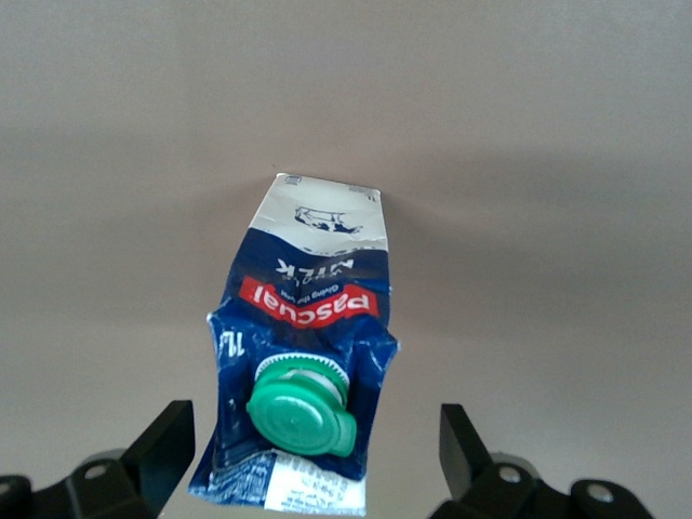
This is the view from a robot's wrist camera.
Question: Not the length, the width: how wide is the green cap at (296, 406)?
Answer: 3.0 centimetres

